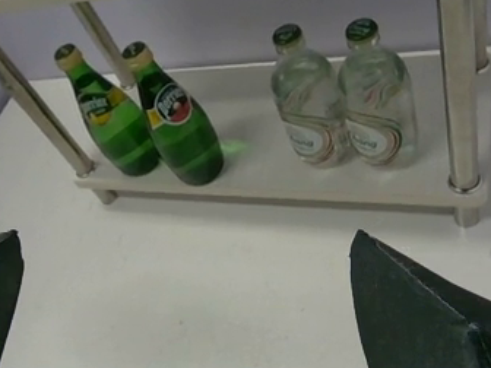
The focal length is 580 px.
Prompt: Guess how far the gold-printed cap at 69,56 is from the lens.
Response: 59.4 centimetres

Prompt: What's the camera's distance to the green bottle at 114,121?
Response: 64.6 centimetres

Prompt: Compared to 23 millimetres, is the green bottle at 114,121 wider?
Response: Yes

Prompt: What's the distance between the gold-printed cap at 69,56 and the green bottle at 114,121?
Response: 9.1 centimetres

